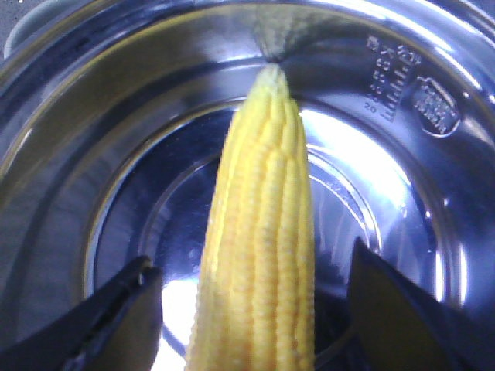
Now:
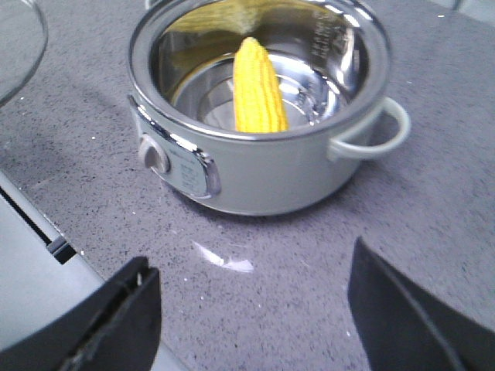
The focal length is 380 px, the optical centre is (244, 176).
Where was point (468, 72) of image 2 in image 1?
out of view
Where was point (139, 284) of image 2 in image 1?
on the gripper
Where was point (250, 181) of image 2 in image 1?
out of view
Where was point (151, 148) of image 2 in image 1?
out of view
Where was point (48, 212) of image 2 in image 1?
out of view
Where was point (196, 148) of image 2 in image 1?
out of view
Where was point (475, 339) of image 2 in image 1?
on the gripper
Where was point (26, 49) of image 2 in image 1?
out of view
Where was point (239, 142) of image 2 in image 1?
out of view
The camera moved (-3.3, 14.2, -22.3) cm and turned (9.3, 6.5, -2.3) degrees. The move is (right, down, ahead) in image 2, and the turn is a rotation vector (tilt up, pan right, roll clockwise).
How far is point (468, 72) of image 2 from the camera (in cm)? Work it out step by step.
Same point in image 1: out of view, so can't triangulate
Depth ≈ 52.5 cm
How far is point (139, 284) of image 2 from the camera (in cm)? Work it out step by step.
Same point in image 1: it moves with the camera, so can't triangulate
Depth ≈ 9.8 cm
